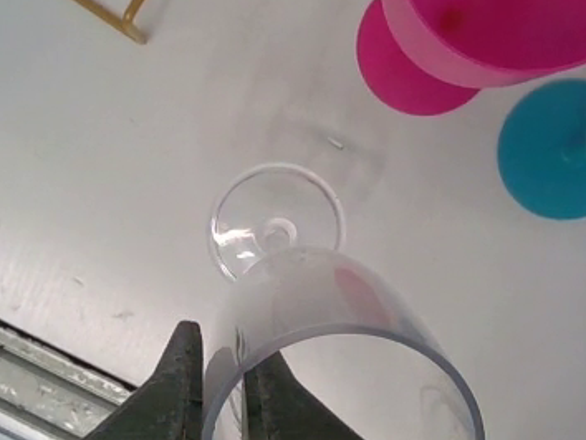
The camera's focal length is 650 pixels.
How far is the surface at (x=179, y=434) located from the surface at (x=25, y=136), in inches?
I get 12.9 inches.
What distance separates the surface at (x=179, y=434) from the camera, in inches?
Somewhere near 3.3 inches.
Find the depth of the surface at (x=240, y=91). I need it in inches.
The depth is 14.4 inches.
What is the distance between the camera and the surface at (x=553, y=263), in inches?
I'd say 14.6 inches.
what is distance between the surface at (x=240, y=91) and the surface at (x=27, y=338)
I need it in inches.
7.6 inches or so.
